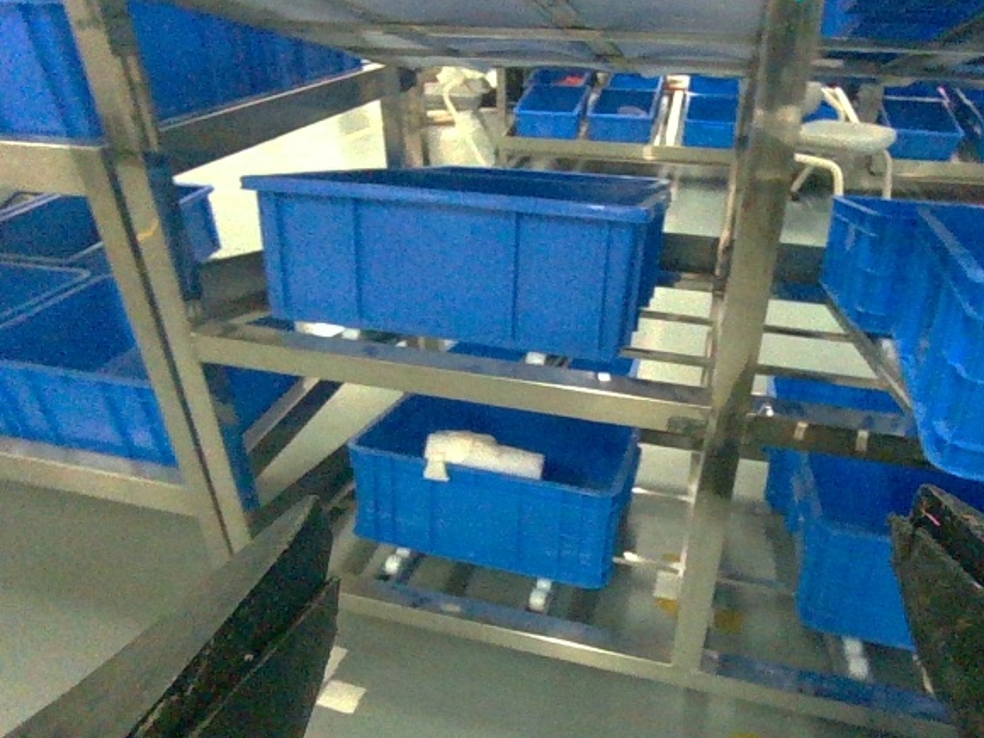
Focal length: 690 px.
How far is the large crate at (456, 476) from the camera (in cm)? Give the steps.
True size ≈ 41.4 cm
Edge pixels: (350, 454), (623, 511)
Apparent size = √((623 − 350)² + (511 − 454)²) = 279 px
Distance = focal length × true size ÷ apparent size = 690 × 41.4 ÷ 279 = 102.4 cm
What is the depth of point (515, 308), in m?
0.764
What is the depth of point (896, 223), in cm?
89.6
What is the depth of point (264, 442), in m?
1.115
